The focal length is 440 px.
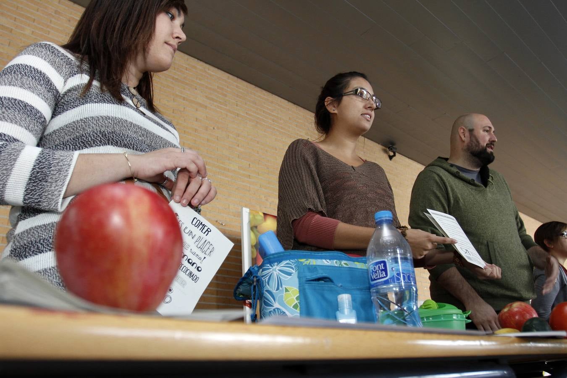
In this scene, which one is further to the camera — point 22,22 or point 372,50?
point 372,50

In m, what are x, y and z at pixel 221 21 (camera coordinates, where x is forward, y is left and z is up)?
(3.78, 0.53, 1.43)

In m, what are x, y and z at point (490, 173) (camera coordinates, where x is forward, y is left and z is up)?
(2.13, -1.00, 0.07)

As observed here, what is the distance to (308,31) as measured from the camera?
3867 millimetres

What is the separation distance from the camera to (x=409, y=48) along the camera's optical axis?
13.2ft

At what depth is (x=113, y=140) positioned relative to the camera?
0.90 metres

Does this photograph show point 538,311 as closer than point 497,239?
No

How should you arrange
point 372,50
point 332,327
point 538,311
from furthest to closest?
1. point 372,50
2. point 538,311
3. point 332,327

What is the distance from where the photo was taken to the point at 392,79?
14.7 feet

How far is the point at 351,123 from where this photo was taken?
167cm

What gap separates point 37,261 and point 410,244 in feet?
2.70

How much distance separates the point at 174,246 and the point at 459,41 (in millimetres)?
4115

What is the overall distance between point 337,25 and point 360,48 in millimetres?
386

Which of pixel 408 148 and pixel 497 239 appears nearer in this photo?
pixel 497 239

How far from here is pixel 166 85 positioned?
3.98 metres

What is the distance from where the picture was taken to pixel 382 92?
469 centimetres

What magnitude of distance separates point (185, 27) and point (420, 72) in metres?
2.28

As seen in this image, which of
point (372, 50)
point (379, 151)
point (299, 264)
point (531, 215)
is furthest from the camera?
point (531, 215)

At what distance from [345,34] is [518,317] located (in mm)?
3236

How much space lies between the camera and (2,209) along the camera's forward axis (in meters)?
2.89

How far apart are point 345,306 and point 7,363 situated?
69 centimetres

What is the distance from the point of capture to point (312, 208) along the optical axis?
1255mm

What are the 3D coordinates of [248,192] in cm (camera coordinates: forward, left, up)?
(436, 35, -3)
